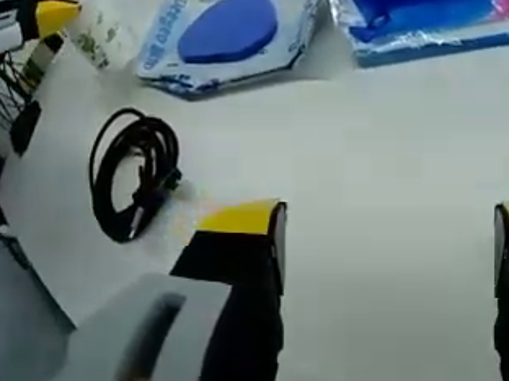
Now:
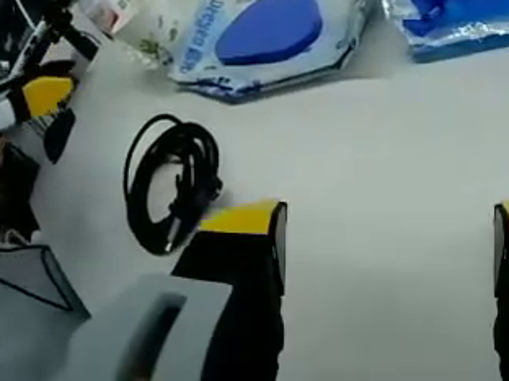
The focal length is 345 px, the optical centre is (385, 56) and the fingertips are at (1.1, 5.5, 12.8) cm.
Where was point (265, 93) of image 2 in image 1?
[222, 91]
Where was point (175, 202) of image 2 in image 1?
[137, 192]
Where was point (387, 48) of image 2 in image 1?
[334, 52]
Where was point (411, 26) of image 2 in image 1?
[357, 33]
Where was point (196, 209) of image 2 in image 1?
[158, 198]
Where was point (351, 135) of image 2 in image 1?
[299, 132]
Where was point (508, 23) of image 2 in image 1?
[447, 33]
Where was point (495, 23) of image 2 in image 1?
[435, 33]
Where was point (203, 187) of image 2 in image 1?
[163, 177]
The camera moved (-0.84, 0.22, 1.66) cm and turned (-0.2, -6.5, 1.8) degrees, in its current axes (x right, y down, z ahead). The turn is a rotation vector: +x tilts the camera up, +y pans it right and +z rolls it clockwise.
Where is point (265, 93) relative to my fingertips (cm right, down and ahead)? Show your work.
Match in image 1: (222, 91)
Lens distortion: too large to triangulate
Estimated depth ≈ 24.0 cm
Right of the camera ≈ -8.8 cm
Down from the camera ≈ 2.7 cm
Offset = (right, down, depth) − fingertips = (-8.8, 2.7, 24.0) − (1.1, 5.5, 12.8) = (-9.9, -2.8, 11.2) cm
Between the fingers? no
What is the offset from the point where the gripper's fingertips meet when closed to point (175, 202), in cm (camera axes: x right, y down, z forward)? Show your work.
Match in image 1: (137, 192)
Lens distortion: too large to triangulate
Estimated depth ≈ 17.8 cm
Right of the camera ≈ -13.7 cm
Down from the camera ≈ 9.5 cm
Offset = (right, down, depth) − fingertips = (-13.7, 9.5, 17.8) − (1.1, 5.5, 12.8) = (-14.8, 4.0, 5.0) cm
Between the fingers? no
